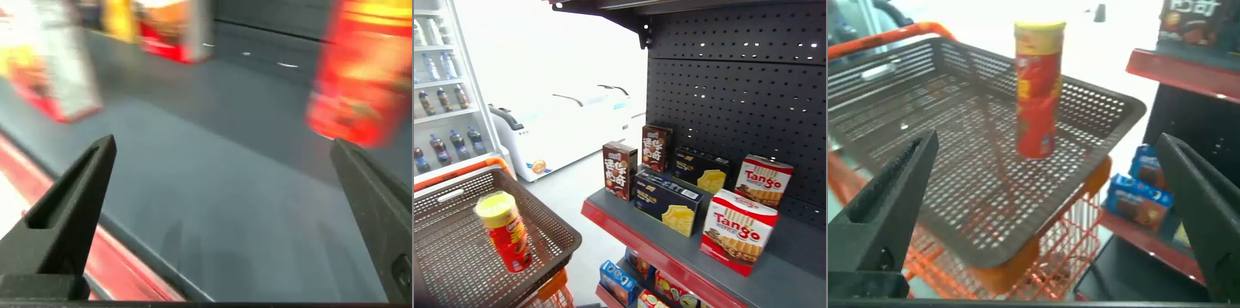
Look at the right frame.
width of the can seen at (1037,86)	0.057 m.
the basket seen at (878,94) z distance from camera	0.588 m.
